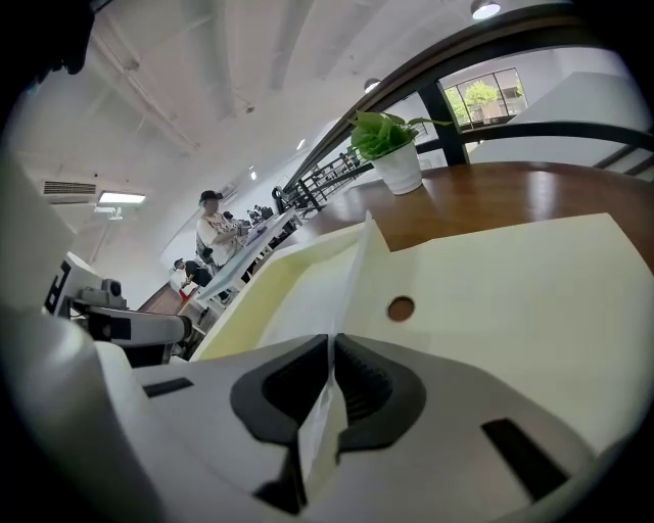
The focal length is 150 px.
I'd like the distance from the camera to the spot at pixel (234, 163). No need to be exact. The depth is 3.1 metres.
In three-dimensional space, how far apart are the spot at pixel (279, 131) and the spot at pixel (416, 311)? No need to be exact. I get 4.6 metres.
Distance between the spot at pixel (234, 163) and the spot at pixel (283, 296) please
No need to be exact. Around 4.3 metres.
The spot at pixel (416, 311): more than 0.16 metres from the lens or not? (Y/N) N.
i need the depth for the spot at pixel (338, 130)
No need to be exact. It's 0.5 metres away.
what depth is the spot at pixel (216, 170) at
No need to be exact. That's 2.9 metres.
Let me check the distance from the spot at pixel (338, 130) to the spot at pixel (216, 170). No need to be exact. About 4.0 metres, straight-line.
